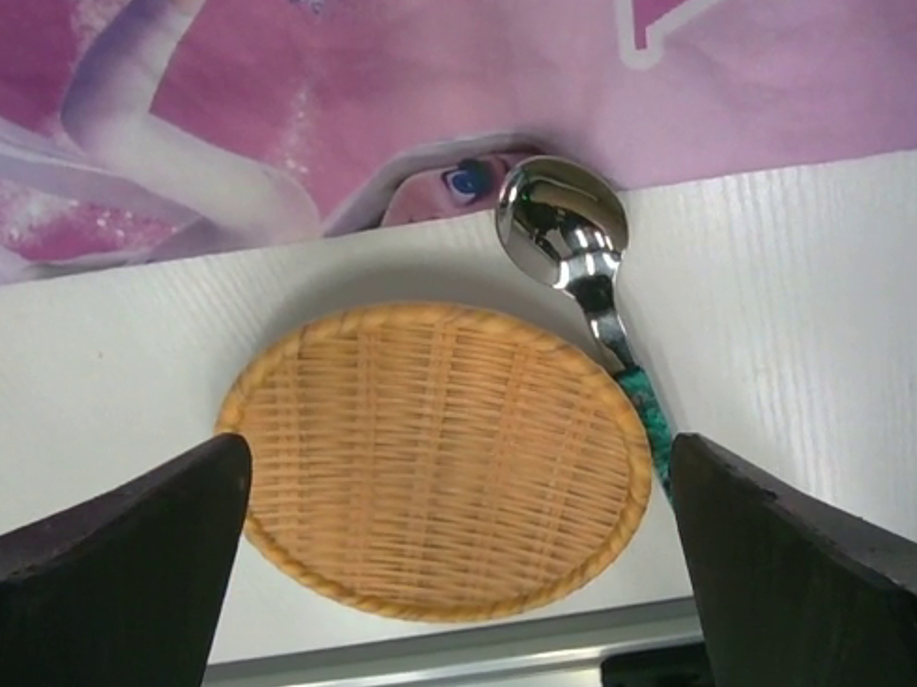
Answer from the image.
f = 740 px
To reach the spoon located at (x=560, y=218), the hand has to go right.
The approach-axis offset between the TCP and the woven plate located at (x=451, y=465) is 80 millimetres.
Measured along the approach axis, the fingertips are short of the spoon located at (x=560, y=218) by 95 millimetres.
The side offset from the fingertips to the woven plate located at (x=451, y=465) works out to 6 millimetres left.
